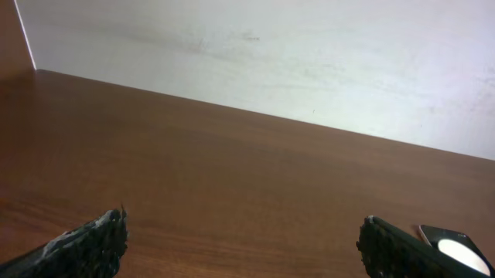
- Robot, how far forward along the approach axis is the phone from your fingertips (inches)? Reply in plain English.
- Approx. 7.1 inches.
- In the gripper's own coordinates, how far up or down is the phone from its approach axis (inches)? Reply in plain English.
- That's 8.2 inches down, gripper frame.
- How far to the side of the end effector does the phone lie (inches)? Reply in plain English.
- Looks like 11.0 inches to the right.
